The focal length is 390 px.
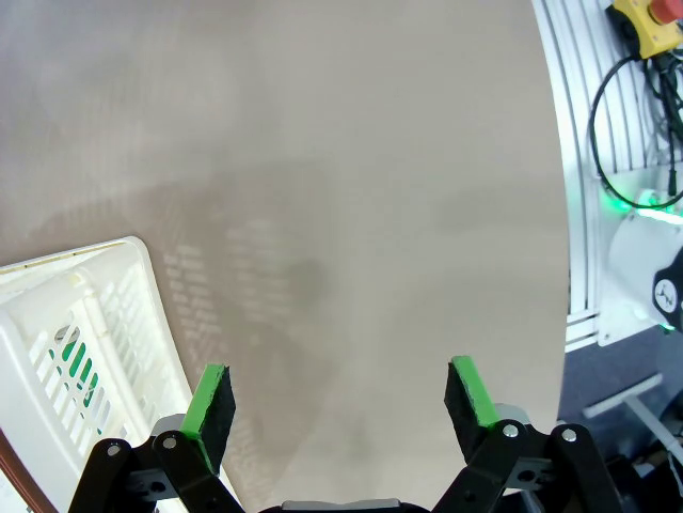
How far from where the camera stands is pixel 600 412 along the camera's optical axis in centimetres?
137.7

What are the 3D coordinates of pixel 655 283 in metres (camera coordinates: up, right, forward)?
(-0.023, 0.351, 0.330)

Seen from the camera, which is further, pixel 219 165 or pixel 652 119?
pixel 652 119

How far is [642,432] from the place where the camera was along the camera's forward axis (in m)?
1.44

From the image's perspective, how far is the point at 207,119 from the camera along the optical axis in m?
0.26

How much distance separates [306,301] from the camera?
303 millimetres

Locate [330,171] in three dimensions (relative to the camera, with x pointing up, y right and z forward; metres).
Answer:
(0.065, -0.008, 0.274)

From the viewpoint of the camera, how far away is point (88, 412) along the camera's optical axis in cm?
20.4

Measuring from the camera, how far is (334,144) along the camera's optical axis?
268mm

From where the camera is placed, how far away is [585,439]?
0.08m

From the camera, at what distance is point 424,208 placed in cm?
28.1

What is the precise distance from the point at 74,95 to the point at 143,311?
0.20 meters

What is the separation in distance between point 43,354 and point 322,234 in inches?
8.26

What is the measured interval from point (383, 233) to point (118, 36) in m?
0.27

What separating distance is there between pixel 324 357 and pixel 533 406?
216mm

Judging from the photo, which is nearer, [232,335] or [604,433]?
[232,335]
